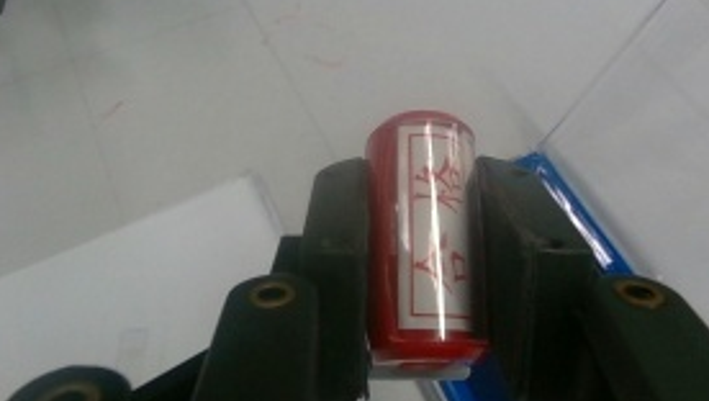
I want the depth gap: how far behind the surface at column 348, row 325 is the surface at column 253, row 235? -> about 0.151 metres
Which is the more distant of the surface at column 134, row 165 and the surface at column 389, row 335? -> the surface at column 134, row 165
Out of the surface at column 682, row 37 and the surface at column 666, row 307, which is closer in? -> the surface at column 666, row 307
